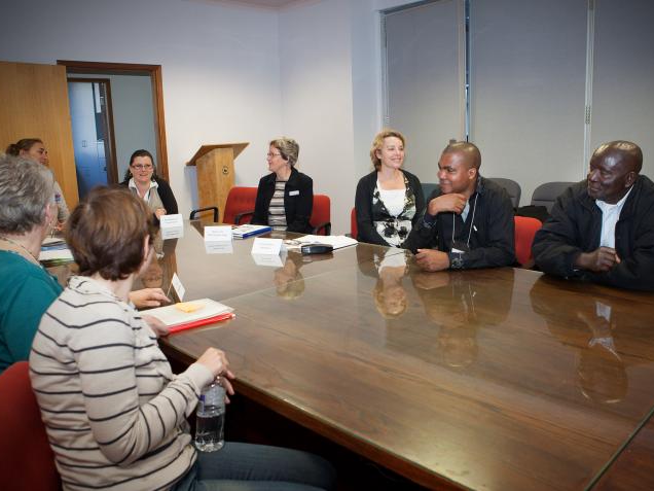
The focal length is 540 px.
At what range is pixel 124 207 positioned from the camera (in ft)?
4.16

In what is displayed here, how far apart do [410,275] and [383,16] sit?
510 centimetres

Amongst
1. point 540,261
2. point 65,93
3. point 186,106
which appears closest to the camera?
point 540,261

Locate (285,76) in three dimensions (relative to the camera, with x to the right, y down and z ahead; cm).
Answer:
(-58, -236, 752)

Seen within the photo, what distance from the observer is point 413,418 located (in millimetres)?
1205

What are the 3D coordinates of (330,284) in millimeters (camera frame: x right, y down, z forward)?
(15, 169, 2332)

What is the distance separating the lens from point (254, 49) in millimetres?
7298

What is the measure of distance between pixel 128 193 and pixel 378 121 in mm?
5835

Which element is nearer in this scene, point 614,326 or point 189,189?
point 614,326

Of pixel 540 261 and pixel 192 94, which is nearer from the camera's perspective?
pixel 540 261

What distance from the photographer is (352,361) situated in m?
1.51

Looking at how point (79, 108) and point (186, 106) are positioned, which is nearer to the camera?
point (186, 106)

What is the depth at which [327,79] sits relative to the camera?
682 cm

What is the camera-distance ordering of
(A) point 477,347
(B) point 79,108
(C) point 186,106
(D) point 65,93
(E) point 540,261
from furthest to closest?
(B) point 79,108, (C) point 186,106, (D) point 65,93, (E) point 540,261, (A) point 477,347

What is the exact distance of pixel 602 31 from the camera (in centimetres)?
494

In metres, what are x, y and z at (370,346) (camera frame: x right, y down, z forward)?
(0.13, 0.30, 1.62)

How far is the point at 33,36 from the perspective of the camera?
219 inches

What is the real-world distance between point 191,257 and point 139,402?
1929 millimetres

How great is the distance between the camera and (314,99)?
7.10 meters

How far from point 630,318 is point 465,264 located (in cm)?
80

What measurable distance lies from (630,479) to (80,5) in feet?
21.6

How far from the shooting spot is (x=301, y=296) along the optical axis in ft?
7.12

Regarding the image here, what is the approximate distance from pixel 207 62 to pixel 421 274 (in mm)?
5464
